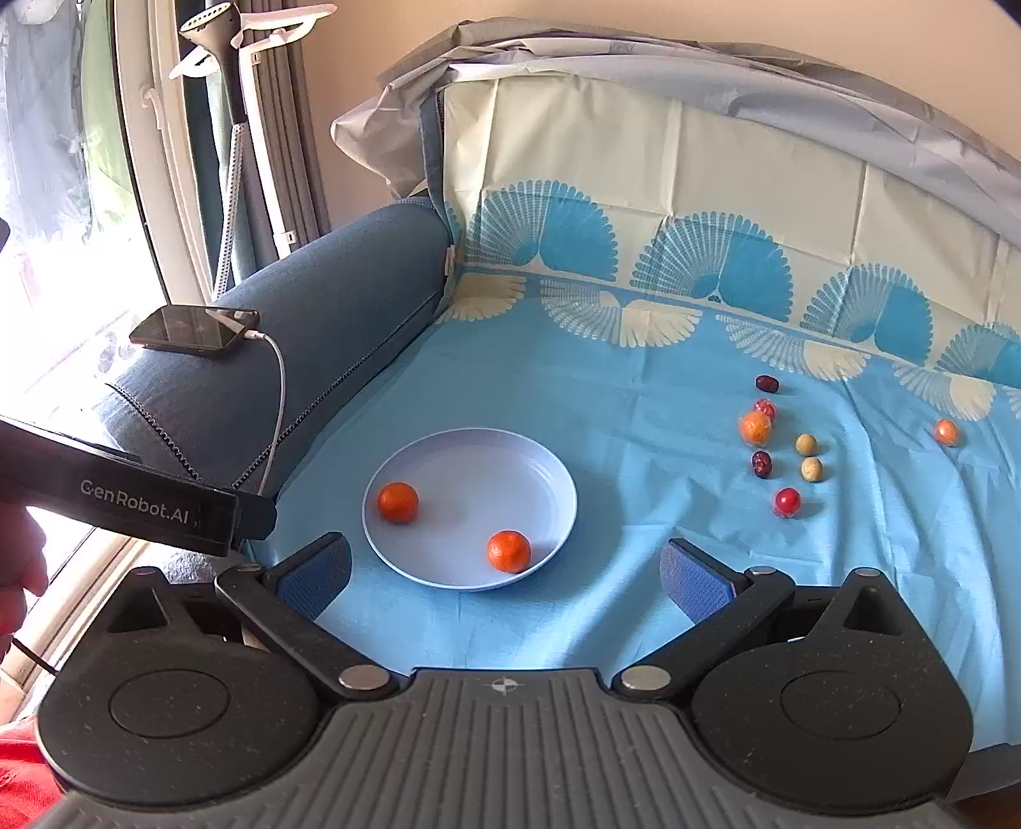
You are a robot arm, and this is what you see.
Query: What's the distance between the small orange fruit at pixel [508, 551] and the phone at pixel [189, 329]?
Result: ~400 millimetres.
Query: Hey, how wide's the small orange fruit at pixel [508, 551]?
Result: ~37 millimetres.
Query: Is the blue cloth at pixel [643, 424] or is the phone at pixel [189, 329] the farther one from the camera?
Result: The blue cloth.
